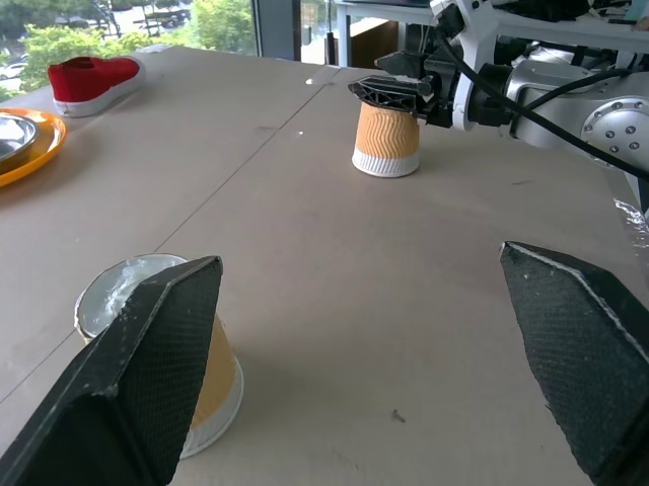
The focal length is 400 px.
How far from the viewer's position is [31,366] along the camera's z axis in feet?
0.798

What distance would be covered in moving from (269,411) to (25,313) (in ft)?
0.614

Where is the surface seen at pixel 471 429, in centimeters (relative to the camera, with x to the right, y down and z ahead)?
(7.9, 10.1, 21.9)

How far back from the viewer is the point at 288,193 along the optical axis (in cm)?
39.4

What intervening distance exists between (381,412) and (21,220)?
349 mm

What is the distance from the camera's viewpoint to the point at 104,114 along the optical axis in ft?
1.750

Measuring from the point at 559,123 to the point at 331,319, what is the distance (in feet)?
0.693

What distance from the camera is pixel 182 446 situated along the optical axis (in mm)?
73

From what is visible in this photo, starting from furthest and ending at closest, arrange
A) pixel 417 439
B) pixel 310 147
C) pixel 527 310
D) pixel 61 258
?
pixel 310 147
pixel 61 258
pixel 417 439
pixel 527 310

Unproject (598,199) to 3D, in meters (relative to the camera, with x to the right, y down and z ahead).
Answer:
(0.265, -0.044, 0.389)

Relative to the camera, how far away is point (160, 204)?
37.7 cm

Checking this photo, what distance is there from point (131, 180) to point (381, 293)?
28.2cm

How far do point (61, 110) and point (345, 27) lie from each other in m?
1.028

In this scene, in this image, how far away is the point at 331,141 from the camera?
0.476 meters

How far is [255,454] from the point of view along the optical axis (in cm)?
20.6

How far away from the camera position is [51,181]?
40.5cm

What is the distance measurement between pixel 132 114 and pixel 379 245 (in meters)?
0.401

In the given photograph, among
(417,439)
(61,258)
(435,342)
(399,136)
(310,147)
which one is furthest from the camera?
(310,147)

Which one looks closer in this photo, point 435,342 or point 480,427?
point 480,427

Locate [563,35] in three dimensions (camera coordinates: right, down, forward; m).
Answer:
(0.612, -0.541, 1.030)

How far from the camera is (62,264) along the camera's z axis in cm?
31.3

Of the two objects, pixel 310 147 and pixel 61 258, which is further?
pixel 310 147

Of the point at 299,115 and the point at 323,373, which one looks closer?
the point at 323,373
